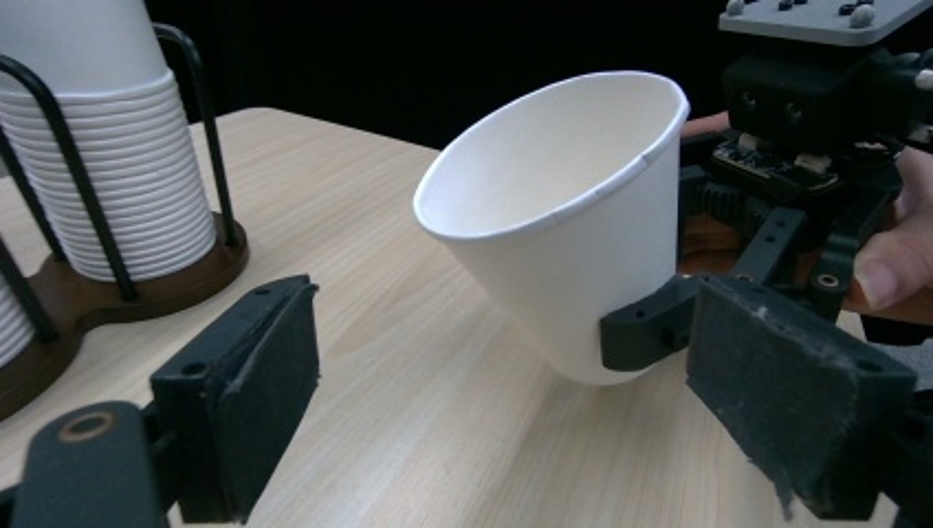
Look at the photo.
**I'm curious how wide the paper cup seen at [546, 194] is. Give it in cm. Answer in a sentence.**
The paper cup seen at [546, 194] measures 8.2 centimeters across.

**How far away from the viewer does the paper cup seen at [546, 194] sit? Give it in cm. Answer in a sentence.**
The distance between the lens and the paper cup seen at [546, 194] is 18.1 centimeters.

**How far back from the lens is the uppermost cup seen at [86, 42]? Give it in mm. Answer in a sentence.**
The distance between the lens and the uppermost cup seen at [86, 42] is 201 millimeters.

